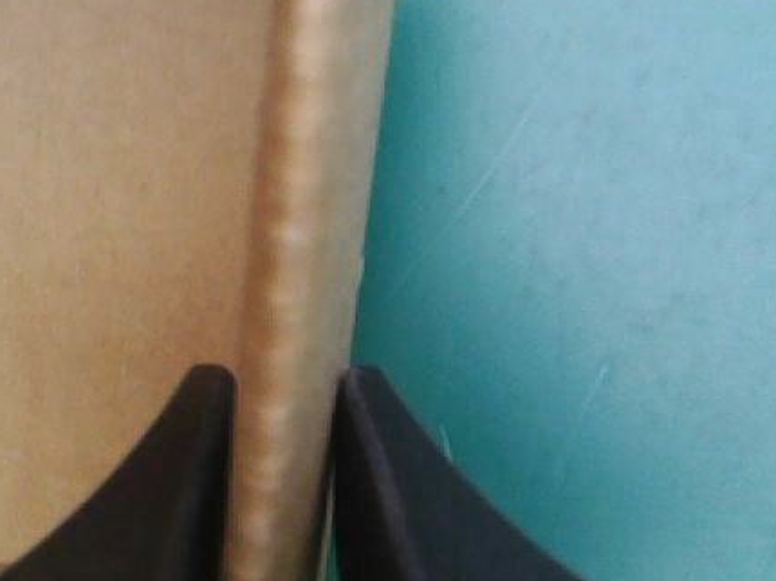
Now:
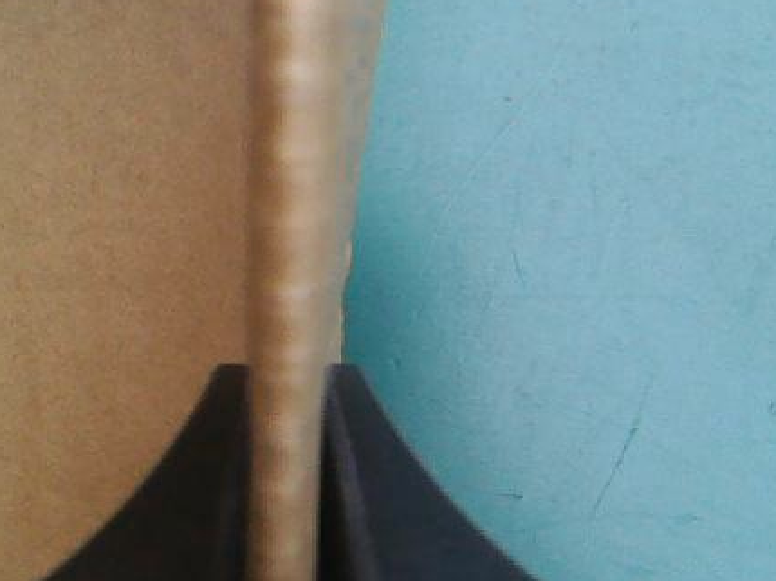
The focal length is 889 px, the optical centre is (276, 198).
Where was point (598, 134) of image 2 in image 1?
[550, 228]
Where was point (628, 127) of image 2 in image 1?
[597, 219]
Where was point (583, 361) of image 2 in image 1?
out of view
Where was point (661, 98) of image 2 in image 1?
[651, 173]
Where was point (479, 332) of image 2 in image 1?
hidden
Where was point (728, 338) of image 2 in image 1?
[717, 562]
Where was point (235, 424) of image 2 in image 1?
on the gripper
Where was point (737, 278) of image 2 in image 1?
[740, 472]
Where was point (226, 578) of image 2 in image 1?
on the gripper
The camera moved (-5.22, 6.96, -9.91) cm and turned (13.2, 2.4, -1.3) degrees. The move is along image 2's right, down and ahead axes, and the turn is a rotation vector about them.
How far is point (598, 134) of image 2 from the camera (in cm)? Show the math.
Match in image 1: (550, 228)
Lens distortion: small
With the camera's turn undone = (550, 228) rotated by (-13.2, -2.4, 1.3) degrees = (515, 443)
Shift in y = 443 - 134 = 309 px
Pixels from centre = 443 - 198 = 245 px
Depth = (focal length × move down - pixels from centre × move ahead) / shift = (889 × 6.96 - 245 × (-9.91)) / 309 = (6187.44 - (-2427.95)) / 309 = 8615.39 / 309 = 27.9 cm
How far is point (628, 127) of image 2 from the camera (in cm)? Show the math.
Match in image 1: (597, 219)
Lens distortion: small
With the camera's turn undone = (597, 219) rotated by (-13.2, -2.4, 1.3) degrees = (562, 434)
Shift in y = 434 - 127 = 307 px
Pixels from centre = 434 - 198 = 236 px
Depth = (focal length × move down - pixels from centre × move ahead) / shift = (889 × 6.96 - 236 × (-9.91)) / 307 = (6187.44 - (-2338.76)) / 307 = 8526.2 / 307 = 27.8 cm
